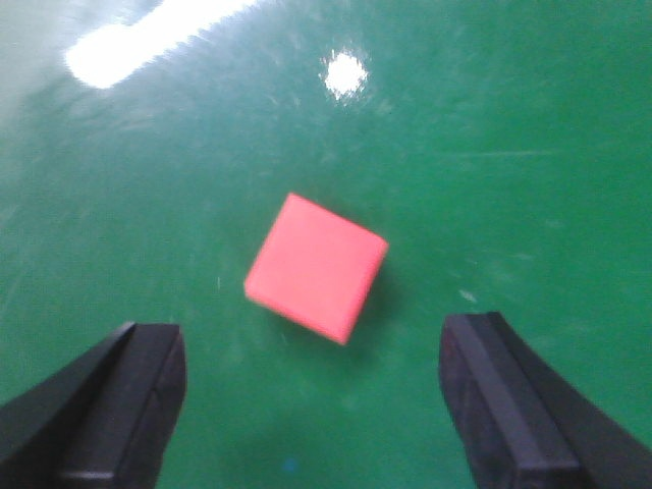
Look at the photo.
the red block grip opening (cm)	4
distance camera to the red block (cm)	17
